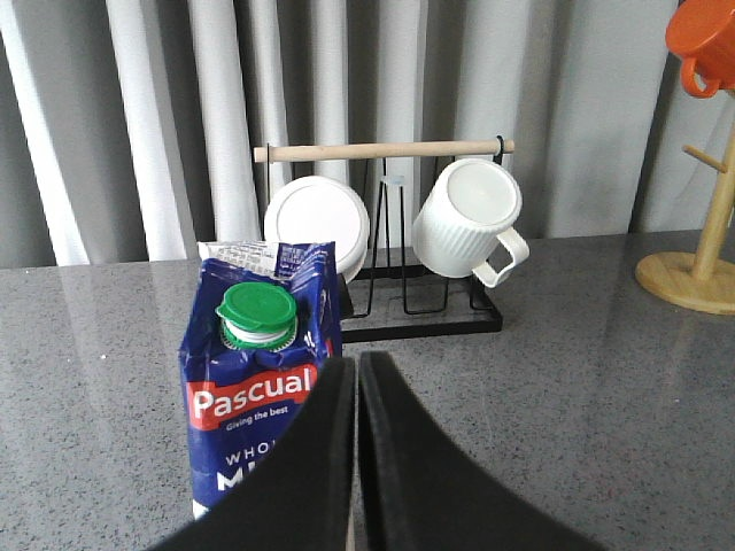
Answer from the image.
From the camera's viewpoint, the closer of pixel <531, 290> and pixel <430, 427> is pixel <430, 427>.
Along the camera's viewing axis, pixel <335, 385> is 9.9 centimeters out.
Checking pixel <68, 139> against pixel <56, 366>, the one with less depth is pixel <56, 366>.
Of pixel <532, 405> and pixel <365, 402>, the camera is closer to pixel <365, 402>.
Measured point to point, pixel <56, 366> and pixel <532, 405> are 41.9 centimeters apart.
